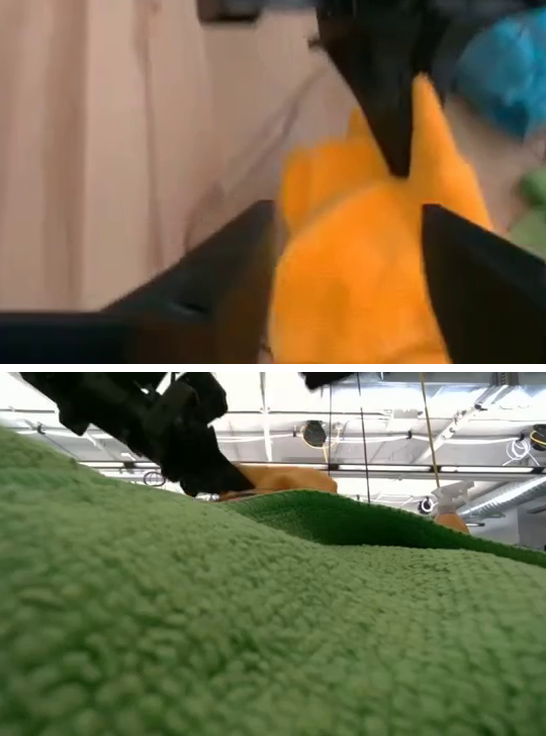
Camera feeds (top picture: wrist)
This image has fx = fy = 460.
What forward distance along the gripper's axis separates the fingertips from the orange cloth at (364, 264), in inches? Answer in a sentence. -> Looking down the gripper's axis, the fingertips are behind the orange cloth at (364, 264) by 3.9 inches.
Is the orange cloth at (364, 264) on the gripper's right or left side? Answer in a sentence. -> The orange cloth at (364, 264) lies to the gripper's right.
